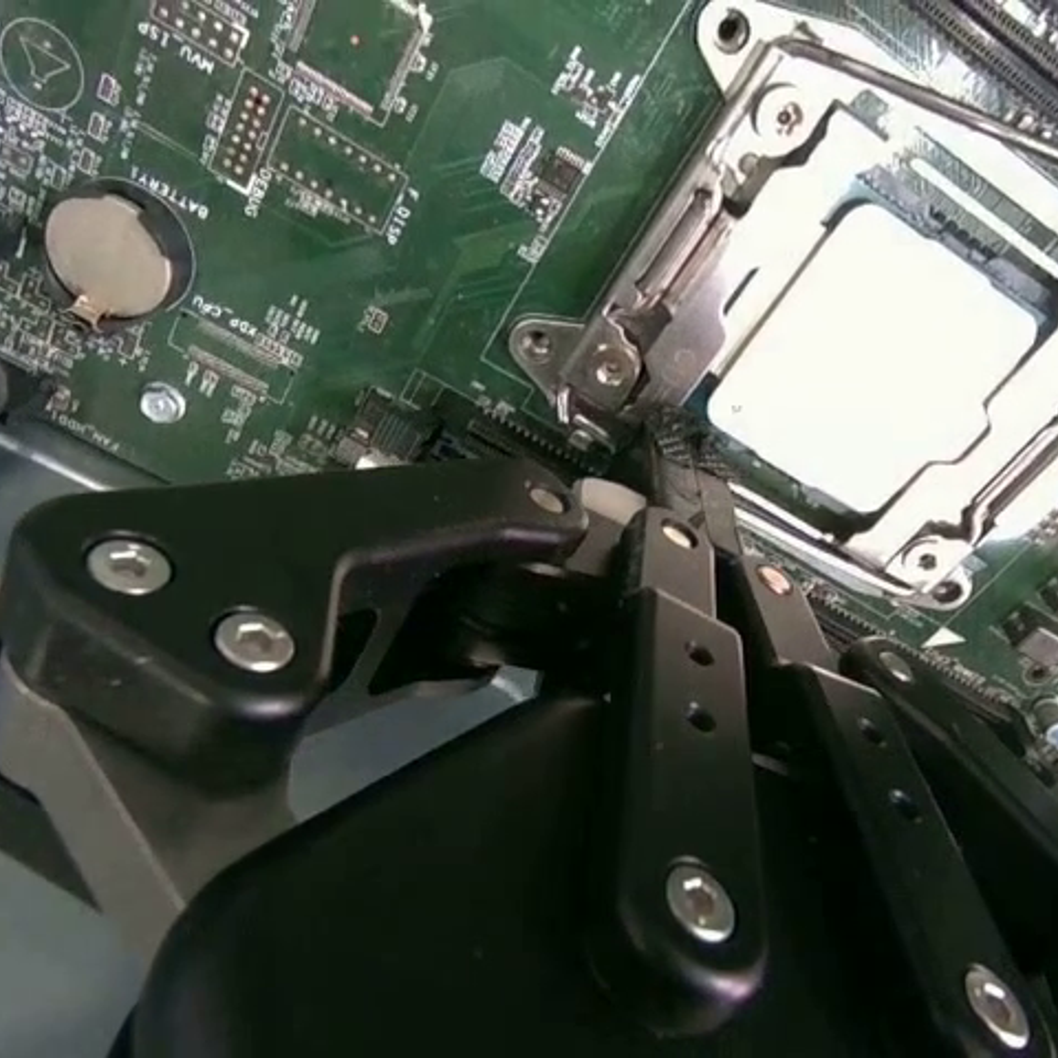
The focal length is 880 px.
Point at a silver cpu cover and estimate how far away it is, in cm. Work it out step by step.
Pixel: (931, 402)
Opposite edges: (753, 530), (984, 139)
Size in the image = √((984 − 753)² + (530 − 139)²) = 454 px
Actual size ≈ 7.3 cm
Depth = focal length × actual size ÷ size in the image = 880 × 7.3 ÷ 454 = 14.1 cm
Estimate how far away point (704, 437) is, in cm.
15.2
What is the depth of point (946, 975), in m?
0.065
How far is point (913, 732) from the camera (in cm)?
10.6
